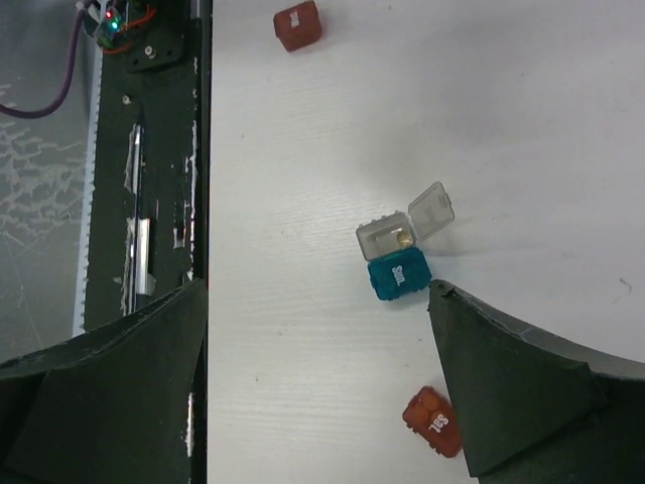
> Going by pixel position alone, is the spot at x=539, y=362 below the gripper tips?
Yep.
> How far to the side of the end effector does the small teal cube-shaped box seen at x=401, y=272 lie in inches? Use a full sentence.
The lateral offset of the small teal cube-shaped box seen at x=401, y=272 from the gripper fingertips is 2 in right.
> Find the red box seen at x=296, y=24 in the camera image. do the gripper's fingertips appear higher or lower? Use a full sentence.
In the camera image, the gripper's fingertips appear lower than the red box seen at x=296, y=24.
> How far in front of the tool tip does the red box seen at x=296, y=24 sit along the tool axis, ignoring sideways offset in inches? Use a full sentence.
Depth-wise, along the approach, the red box seen at x=296, y=24 lies in front of the fingers by 11 in.
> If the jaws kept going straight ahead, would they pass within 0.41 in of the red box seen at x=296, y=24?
Nope.
